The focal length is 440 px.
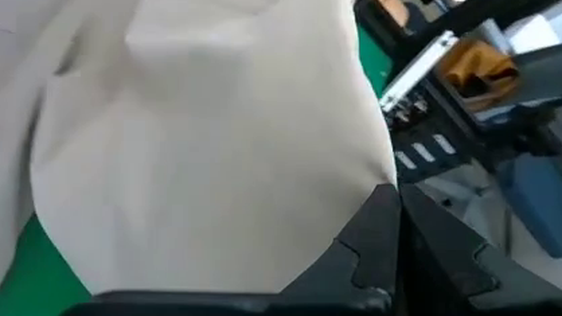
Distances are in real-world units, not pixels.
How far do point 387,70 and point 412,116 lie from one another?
4.77 inches

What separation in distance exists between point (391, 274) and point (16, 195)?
307 millimetres

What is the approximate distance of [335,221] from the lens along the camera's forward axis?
5.22 inches

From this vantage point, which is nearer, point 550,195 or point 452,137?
point 452,137

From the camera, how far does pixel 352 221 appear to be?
8.2 cm

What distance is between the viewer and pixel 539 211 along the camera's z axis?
1414 millimetres

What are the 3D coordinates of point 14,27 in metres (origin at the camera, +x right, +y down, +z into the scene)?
(-0.195, -0.097, 0.344)

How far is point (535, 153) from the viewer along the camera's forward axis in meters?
0.653

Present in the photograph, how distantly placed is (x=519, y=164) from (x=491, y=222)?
594 mm

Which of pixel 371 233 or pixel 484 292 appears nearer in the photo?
pixel 484 292

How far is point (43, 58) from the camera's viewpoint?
342 millimetres

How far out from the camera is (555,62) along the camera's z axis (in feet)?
3.585

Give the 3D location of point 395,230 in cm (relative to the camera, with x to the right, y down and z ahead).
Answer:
(2.1, 1.3, 7.8)

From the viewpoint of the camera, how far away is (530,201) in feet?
4.611

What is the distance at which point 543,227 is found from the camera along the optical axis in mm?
1408

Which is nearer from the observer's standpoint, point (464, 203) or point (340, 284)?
point (340, 284)

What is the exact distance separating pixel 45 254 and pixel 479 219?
1858 mm

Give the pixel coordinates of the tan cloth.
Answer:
(352, 199)
